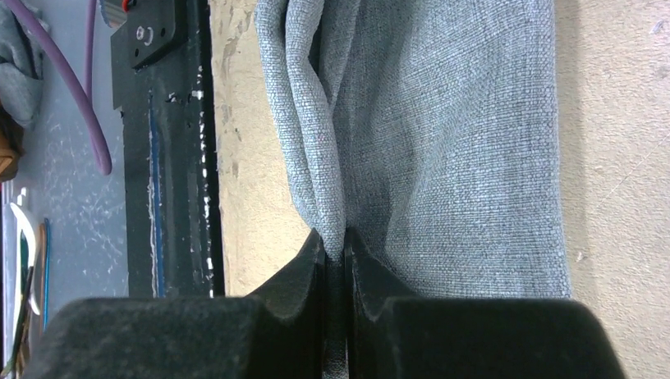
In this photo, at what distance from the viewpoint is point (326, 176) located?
11.8 cm

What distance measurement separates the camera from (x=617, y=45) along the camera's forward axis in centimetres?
10.2

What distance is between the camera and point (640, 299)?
0.097m

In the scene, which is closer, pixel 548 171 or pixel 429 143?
pixel 548 171

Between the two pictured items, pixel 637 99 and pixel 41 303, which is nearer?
pixel 637 99

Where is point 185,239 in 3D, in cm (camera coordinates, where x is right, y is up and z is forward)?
(-10.1, -3.4, 24.0)

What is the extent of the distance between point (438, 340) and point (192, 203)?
0.230 meters

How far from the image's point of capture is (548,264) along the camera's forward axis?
0.350 feet

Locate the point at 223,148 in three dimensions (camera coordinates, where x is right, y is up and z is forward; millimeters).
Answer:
(-69, 26, 221)

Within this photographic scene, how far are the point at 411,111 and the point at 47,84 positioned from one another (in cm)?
48.8

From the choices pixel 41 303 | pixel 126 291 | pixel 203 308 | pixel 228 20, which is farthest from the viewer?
pixel 41 303

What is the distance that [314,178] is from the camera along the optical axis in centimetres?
11.9

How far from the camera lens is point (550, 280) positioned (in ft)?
0.350

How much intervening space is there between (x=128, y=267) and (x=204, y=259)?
104mm

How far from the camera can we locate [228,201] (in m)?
0.217

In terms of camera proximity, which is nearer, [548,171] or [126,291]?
[548,171]

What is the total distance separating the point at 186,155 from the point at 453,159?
0.609 feet

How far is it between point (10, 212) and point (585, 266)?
72.4 cm

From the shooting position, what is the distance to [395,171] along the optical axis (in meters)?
0.139

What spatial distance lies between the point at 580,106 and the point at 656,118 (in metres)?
0.018

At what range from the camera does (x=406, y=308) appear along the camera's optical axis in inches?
1.30

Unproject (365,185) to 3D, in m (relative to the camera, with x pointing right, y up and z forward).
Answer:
(0.012, 0.001, 0.144)

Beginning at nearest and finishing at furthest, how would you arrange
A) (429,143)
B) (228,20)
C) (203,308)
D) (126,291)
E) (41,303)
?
(203,308) → (429,143) → (228,20) → (126,291) → (41,303)
